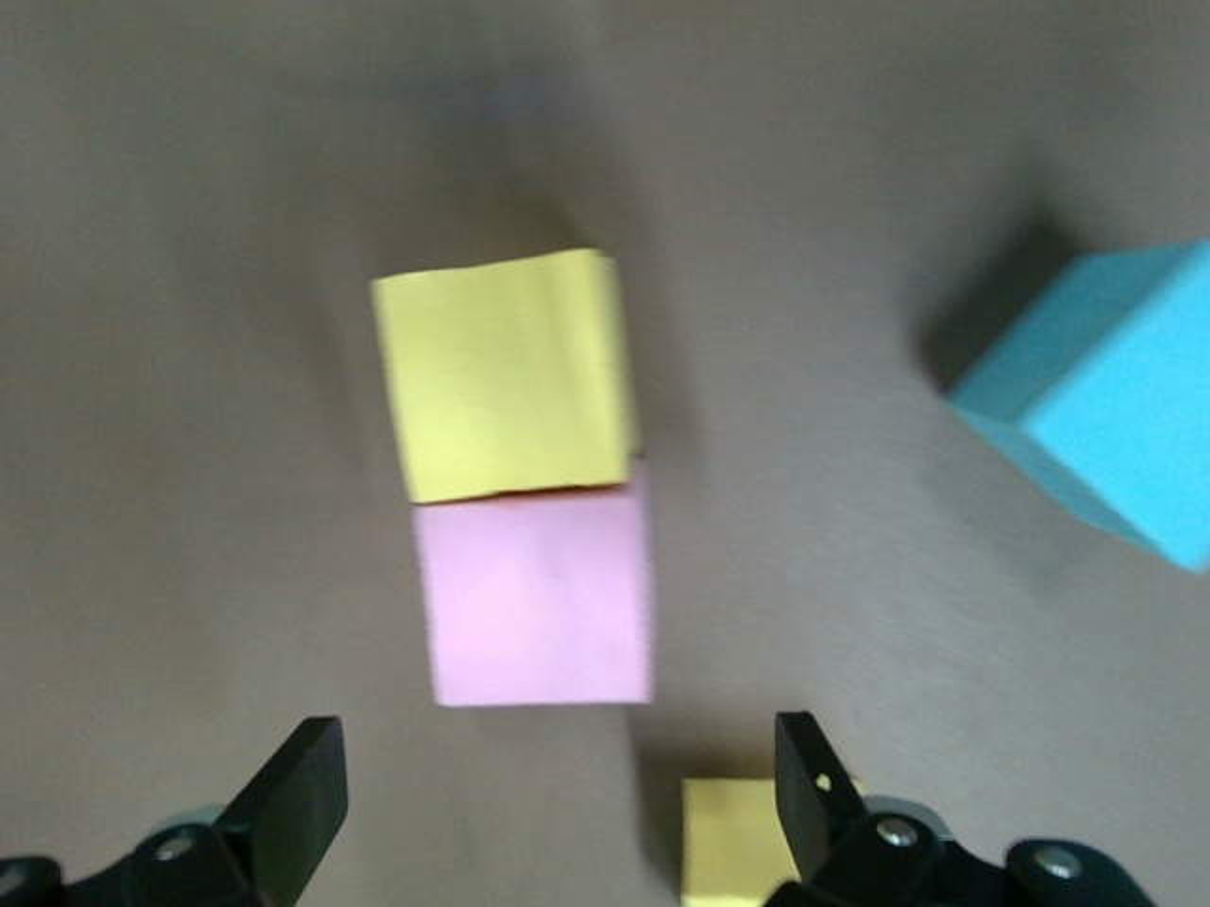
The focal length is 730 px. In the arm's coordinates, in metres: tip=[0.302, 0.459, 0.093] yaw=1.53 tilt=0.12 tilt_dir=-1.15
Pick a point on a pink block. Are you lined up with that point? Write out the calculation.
Pink block: pixel (535, 577)
Where the gripper would land: (583, 650)
Error right in the image ≈ -0.013 m
Error up in the image ≈ 0.020 m
Image right, in the arm's axes = (cos(yaw), sin(yaw)) = (cos(1.53), sin(1.53)) = (0.041, 0.999)
Image up, in the arm's axes = (-sin(yaw), cos(yaw)) = (-0.999, 0.041)
Move = error right × image right + error up × image up = -0.013 × (0.041, 0.999) + 0.020 × (-0.999, 0.041) = (-0.021, -0.012) m
New position = tip + move = (0.302, 0.459) + (-0.021, -0.012) = (0.281, 0.447) m
Length of the move = √((-0.021)² + (-0.012)²) = 0.024 m
Lined up (within 0.02 m)? 0.024 ≥ 0.02, so no
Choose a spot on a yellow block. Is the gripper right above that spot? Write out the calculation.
Yellow block: pixel (505, 350)
Where the gripper would land: (583, 650)
Error right in the image ≈ -0.019 m
Error up in the image ≈ 0.081 m
Image right, in the arm's axes = (cos(yaw), sin(yaw)) = (cos(1.53), sin(1.53)) = (0.041, 0.999)
Image up, in the arm's axes = (-sin(yaw), cos(yaw)) = (-0.999, 0.041)
Move = error right × image right + error up × image up = -0.019 × (0.041, 0.999) + 0.081 × (-0.999, 0.041) = (-0.082, -0.016) m
New position = tip + move = (0.302, 0.459) + (-0.082, -0.016) = (0.220, 0.443) m
Length of the move = √((-0.082)² + (-0.016)²) = 0.084 m
Lined up (within 0.02 m)? 0.084 ≥ 0.02, so no
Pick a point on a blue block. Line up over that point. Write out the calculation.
Blue block: pixel (1089, 395)
Where the gripper would land: (583, 650)
Error right in the image ≈ 0.127 m
Error up in the image ≈ 0.069 m
Image right, in the arm's axes = (cos(yaw), sin(yaw)) = (cos(1.53), sin(1.53)) = (0.041, 0.999)
Image up, in the arm's axes = (-sin(yaw), cos(yaw)) = (-0.999, 0.041)
Move = error right × image right + error up × image up = 0.127 × (0.041, 0.999) + 0.069 × (-0.999, 0.041) = (-0.064, 0.130) m
New position = tip + move = (0.302, 0.459) + (-0.064, 0.130) = (0.238, 0.589) m
Length of the move = √((-0.064)² + 0.130²) = 0.145 m
Lined up already (within 0.02 m)? 0.145 ≥ 0.02, so no
